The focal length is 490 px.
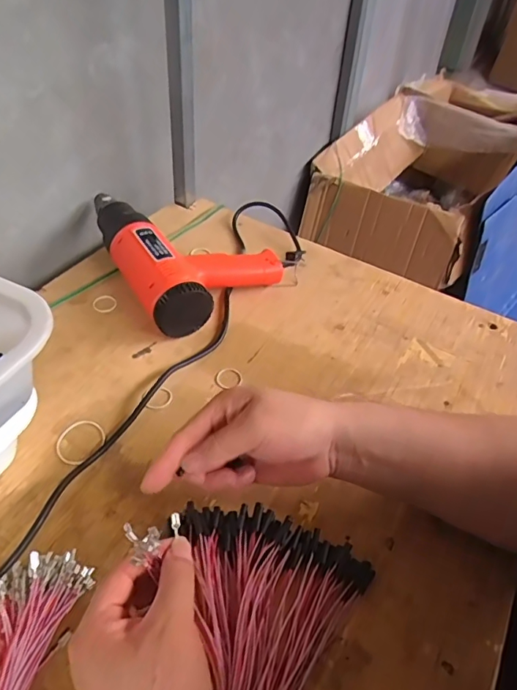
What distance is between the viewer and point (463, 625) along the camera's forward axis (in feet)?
1.260

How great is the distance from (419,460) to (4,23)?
61.3 cm

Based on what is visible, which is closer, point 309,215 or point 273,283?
point 273,283

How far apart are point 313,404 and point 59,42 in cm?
54.4

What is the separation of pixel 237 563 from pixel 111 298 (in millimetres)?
365

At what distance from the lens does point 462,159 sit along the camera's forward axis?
5.986 feet

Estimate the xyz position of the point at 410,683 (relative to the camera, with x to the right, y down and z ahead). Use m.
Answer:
(0.111, 0.247, 0.358)

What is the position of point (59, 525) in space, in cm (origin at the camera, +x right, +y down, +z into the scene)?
(-16.7, 15.2, 41.2)

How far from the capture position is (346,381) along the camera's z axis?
21.50 inches

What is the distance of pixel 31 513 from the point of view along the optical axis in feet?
1.387

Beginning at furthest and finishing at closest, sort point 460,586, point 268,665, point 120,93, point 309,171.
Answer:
point 309,171 → point 120,93 → point 460,586 → point 268,665

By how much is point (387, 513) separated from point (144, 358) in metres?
0.302

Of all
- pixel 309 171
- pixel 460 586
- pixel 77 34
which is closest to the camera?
pixel 460 586

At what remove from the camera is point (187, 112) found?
709mm

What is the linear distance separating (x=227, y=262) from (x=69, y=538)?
36.8 centimetres

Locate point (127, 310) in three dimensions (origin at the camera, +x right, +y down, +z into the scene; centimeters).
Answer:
(-16.5, -4.4, 61.3)

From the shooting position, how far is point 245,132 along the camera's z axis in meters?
1.106

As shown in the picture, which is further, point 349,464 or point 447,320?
point 447,320

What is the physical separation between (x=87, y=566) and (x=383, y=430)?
258 millimetres

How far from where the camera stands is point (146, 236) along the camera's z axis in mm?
599

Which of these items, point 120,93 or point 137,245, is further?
point 120,93

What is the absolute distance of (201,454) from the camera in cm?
37.2

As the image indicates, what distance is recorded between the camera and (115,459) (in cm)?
46.4
